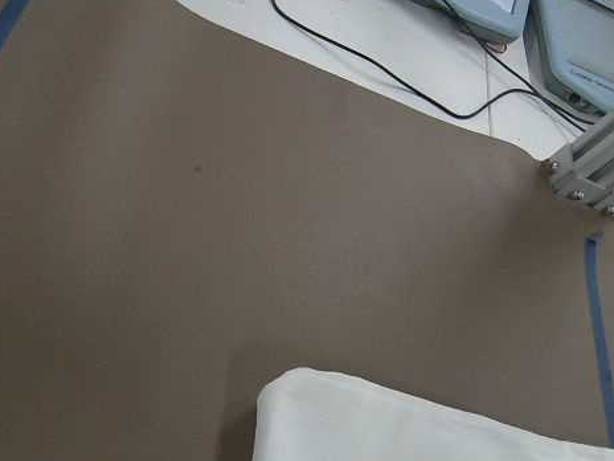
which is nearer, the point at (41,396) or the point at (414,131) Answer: The point at (41,396).
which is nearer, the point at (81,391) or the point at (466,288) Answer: The point at (81,391).
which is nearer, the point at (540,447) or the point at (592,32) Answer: The point at (540,447).
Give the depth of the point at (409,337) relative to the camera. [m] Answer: ~0.338 m.
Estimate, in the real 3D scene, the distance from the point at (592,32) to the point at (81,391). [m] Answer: ~0.766 m.
